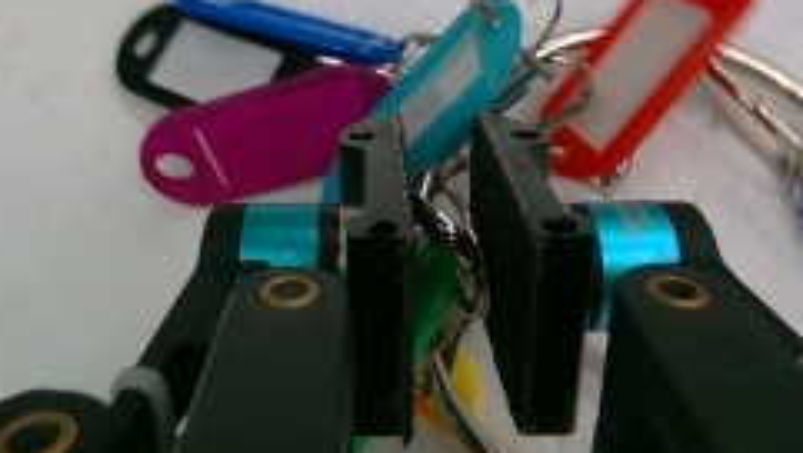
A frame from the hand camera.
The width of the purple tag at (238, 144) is 2.0 cm.
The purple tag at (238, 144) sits 13.9 cm from the camera.
